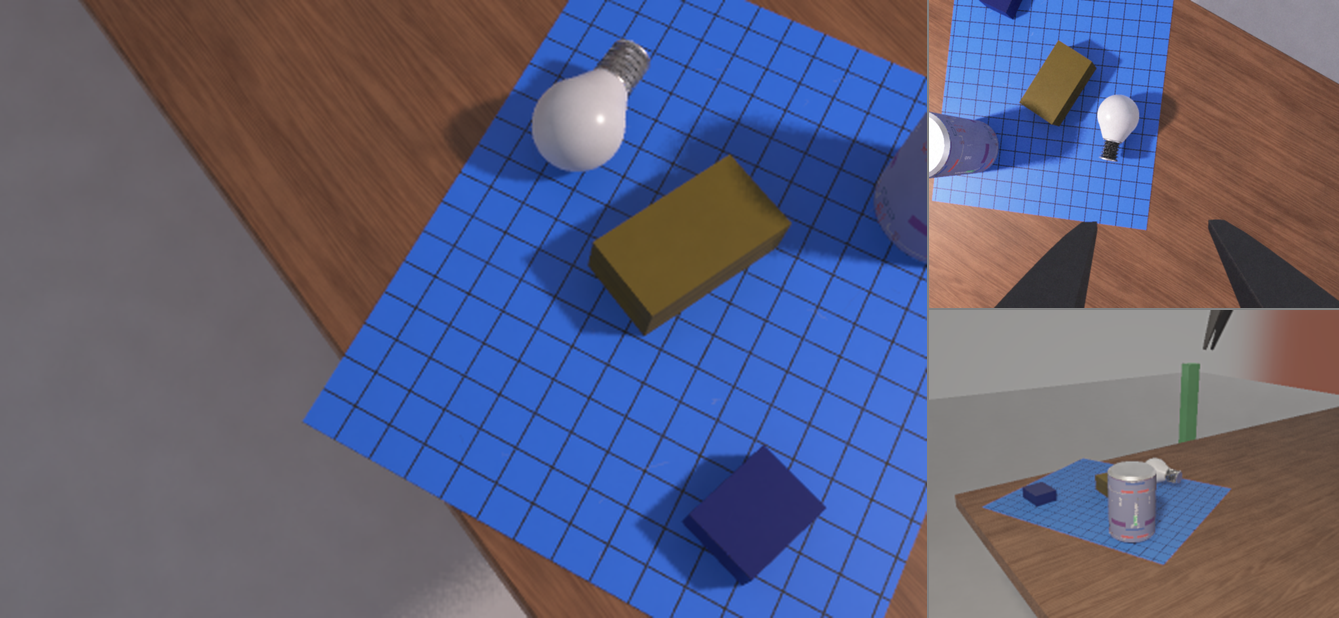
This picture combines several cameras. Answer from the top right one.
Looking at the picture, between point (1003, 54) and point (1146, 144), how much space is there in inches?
9.27

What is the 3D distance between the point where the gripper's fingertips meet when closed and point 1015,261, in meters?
0.351

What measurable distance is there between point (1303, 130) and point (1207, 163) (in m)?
0.129

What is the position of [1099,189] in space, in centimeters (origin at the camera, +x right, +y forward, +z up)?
(-4.7, 42.8, -4.8)

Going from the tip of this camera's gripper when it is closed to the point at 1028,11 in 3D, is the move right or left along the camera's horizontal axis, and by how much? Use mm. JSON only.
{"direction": "left", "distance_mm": 156}

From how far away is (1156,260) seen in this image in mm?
422

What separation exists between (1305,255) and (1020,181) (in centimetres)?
39.2

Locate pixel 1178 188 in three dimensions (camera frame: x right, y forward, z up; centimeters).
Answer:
(5.9, 42.0, -4.6)

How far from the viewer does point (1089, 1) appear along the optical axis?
428mm

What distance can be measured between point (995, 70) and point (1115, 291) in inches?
13.68

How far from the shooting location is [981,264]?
1.449 feet

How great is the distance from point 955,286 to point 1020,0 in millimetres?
410

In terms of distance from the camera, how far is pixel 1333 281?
0.404 meters

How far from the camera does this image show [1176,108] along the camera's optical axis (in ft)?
1.378

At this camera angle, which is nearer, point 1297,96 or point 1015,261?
point 1297,96

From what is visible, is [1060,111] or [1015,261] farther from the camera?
[1015,261]

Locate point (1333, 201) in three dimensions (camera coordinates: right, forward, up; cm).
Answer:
(25.6, 40.4, -6.1)

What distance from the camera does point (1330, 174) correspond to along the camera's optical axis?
1.327ft

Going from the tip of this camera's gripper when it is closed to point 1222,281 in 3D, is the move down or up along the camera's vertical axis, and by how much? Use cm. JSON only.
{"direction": "down", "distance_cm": 13.2}

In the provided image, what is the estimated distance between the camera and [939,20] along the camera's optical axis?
446 millimetres

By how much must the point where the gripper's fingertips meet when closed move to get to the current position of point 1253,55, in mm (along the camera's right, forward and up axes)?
(147, 256, 164)

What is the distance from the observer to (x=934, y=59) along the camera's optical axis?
0.447 metres

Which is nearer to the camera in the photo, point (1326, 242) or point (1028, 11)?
point (1326, 242)

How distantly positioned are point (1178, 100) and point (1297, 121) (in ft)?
0.510

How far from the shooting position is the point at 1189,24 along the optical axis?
1.373 feet
